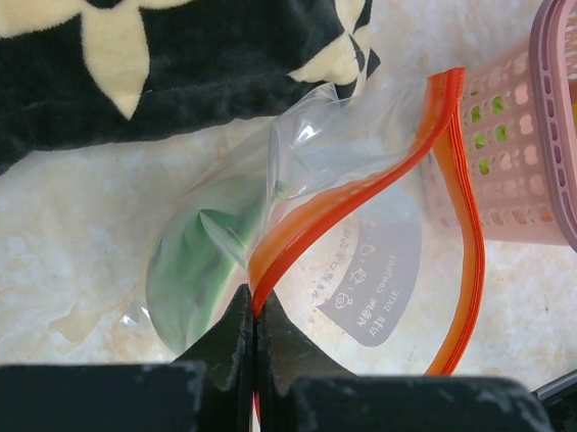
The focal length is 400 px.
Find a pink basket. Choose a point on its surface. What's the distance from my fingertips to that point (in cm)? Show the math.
Where the fingertips would meet: pixel (258, 297), depth ≈ 14.9 cm
Pink basket: pixel (519, 123), depth ≈ 28.9 cm
Ahead = object depth - fingertip depth = 28.9 - 14.9 = 14.0 cm
Right of the fingertips ≈ 19.2 cm
Down from the fingertips ≈ -10.9 cm
Total distance = sqrt(ahead^2 + right^2 + down^2) = sqrt(14.0^2 + 19.2^2 + (-10.9)^2) = 26.1 cm
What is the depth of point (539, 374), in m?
0.47
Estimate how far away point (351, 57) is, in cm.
31.8
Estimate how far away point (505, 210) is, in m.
0.32
